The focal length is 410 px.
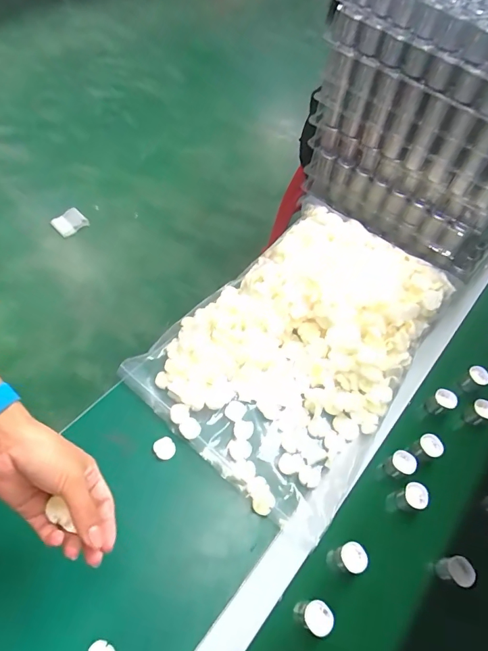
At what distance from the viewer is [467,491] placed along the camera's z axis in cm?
55.0

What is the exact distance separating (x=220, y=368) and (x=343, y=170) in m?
0.41

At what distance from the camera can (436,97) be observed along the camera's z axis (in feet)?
1.81

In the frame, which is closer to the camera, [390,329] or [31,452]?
[31,452]

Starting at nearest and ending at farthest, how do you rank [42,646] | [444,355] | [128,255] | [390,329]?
[42,646], [390,329], [444,355], [128,255]

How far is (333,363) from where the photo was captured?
1.961 ft

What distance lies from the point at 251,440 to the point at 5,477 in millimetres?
309

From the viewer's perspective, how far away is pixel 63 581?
46.3cm

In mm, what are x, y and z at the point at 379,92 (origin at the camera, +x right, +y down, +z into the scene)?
(203, -350, 614)

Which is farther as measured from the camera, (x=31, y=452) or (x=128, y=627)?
(x=128, y=627)

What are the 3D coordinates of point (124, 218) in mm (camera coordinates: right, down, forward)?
(-517, -466, 1776)

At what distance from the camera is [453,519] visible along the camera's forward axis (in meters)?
0.54

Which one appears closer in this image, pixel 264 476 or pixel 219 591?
pixel 219 591

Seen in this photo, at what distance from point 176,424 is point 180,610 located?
0.691ft

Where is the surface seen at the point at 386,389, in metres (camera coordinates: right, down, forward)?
(0.202, 0.091, 0.582)

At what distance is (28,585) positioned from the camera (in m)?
0.46

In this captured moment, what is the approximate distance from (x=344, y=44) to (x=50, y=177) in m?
1.76

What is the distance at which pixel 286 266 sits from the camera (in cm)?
61.1

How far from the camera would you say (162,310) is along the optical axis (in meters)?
1.55

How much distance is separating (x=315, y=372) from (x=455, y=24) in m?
0.48

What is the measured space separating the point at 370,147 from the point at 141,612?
0.72 m

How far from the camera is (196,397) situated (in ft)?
1.91

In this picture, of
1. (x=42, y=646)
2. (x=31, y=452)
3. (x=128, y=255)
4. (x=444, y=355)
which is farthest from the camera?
(x=128, y=255)
